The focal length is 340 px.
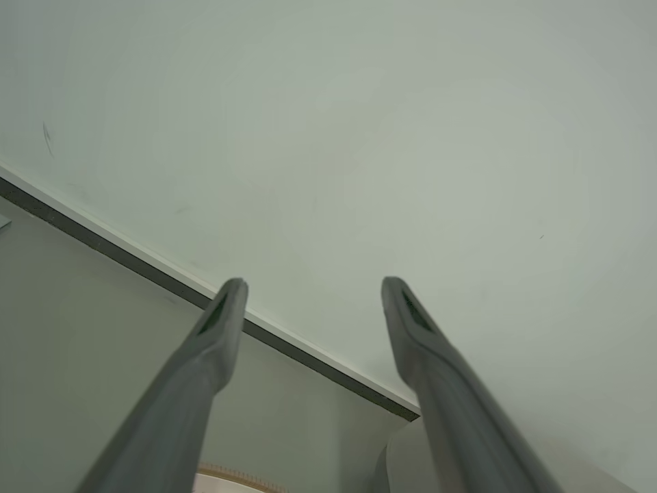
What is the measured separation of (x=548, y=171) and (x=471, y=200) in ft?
0.436

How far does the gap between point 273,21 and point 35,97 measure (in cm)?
39.2

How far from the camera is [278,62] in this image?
1.568 ft

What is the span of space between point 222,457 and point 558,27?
2.679 ft

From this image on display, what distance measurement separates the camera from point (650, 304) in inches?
30.47

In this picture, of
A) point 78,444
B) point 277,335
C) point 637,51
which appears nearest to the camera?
point 78,444

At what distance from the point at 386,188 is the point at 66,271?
0.581m

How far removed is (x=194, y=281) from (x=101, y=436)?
0.991ft

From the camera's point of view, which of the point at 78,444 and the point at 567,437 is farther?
the point at 567,437

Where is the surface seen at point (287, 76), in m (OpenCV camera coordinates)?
(-0.063, -0.254, 0.489)

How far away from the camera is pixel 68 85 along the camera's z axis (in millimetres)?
470

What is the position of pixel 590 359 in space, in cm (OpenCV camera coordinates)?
(64.4, 27.7, 86.2)

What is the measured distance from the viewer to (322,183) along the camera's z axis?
1.909ft

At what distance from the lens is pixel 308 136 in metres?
0.537

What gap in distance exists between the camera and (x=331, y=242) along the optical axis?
64.6 cm

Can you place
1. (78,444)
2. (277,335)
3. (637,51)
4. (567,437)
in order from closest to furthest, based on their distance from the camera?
(78,444) → (637,51) → (277,335) → (567,437)

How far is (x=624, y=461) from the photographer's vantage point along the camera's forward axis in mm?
1166

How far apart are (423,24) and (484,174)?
26.1cm

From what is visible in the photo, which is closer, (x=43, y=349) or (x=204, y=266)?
(x=43, y=349)

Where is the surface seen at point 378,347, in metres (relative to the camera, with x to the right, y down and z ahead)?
(0.112, 0.236, 0.806)

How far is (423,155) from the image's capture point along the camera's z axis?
56.6cm

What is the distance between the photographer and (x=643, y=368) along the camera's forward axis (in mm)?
895

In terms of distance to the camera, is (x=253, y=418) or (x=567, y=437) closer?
(x=253, y=418)
